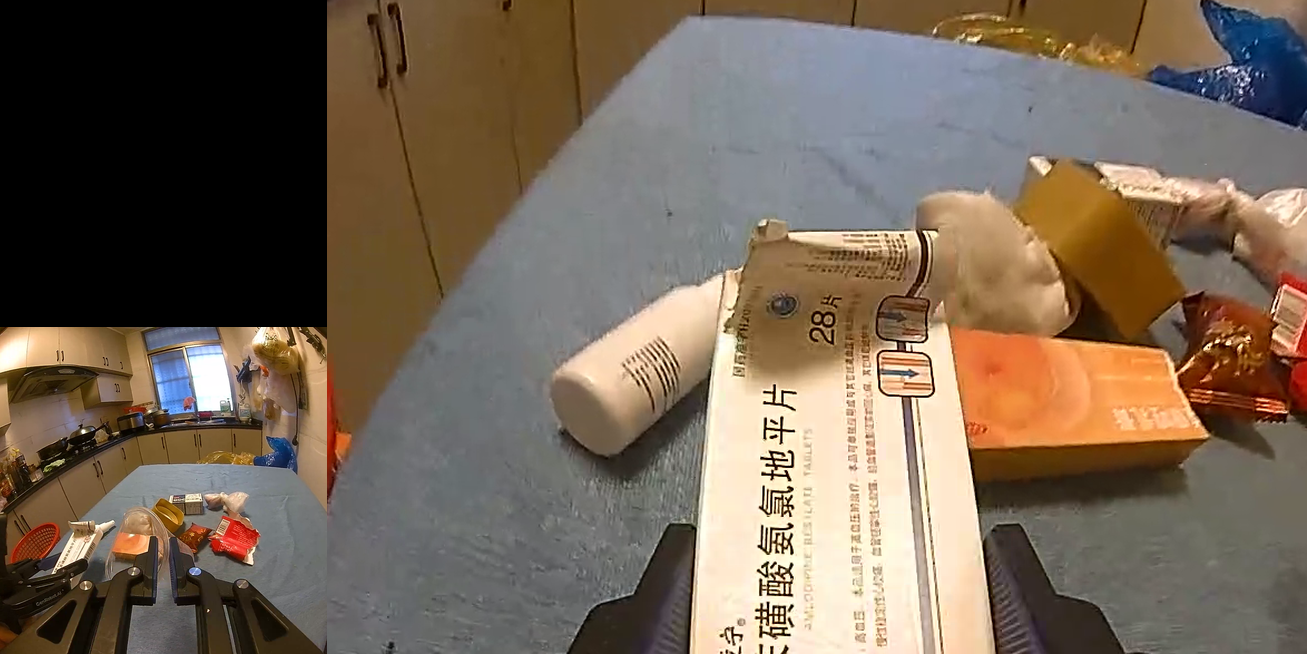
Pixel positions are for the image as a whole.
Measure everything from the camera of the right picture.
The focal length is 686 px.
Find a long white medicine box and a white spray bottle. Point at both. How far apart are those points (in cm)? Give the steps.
Long white medicine box: pixel (846, 548), depth: about 11.3 cm
White spray bottle: pixel (629, 380), depth: about 18.3 cm
Difference across the image: about 6.5 cm
Depth difference = 18.3 - 11.3 = 7.0 cm
Straight-line distance = sqrt(difference across the image^2 + depth difference^2) = sqrt(6.5^2 + 7.0^2) = 9.6 cm
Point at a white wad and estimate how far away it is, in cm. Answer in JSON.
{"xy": [997, 274], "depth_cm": 22.2}
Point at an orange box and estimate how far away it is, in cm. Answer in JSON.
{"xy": [1074, 421], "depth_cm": 19.9}
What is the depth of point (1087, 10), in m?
1.424
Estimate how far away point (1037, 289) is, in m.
0.226
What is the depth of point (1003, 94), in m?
0.473
